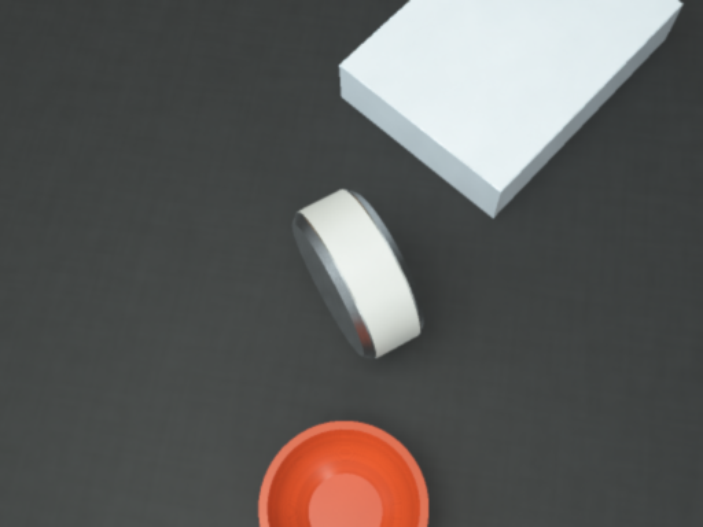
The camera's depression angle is 69°.
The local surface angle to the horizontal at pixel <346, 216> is 21°.
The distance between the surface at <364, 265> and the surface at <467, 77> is 15 centimetres.
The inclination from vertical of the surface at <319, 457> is 43°.
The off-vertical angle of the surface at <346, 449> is 41°.
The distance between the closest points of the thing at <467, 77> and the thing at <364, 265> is 6 centimetres.
